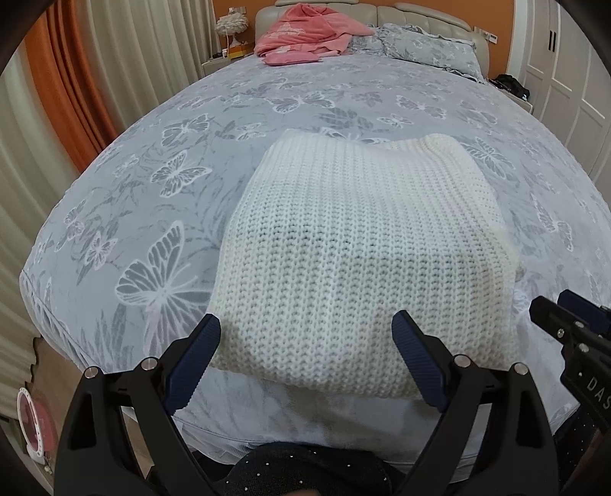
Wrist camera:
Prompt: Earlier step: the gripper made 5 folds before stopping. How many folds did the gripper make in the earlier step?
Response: 5 folds

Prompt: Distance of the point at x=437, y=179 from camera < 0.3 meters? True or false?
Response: true

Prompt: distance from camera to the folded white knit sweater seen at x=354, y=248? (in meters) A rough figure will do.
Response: 0.13 meters

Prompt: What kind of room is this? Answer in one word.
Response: Bedroom

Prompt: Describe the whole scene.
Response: A folded white knitted item lies on a large bed with a grey-blue butterfly-patterned cover, with black gripper fingers in front of it. A pink blanket and a patterned pillow are by the headboard at the far end. Pale and orange curtains hang on the left, and white cupboard doors are on the right.

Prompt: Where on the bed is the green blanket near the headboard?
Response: The blanket near the headboard is pink rather than green, and it is at the far end of the bed, beside the pillow.

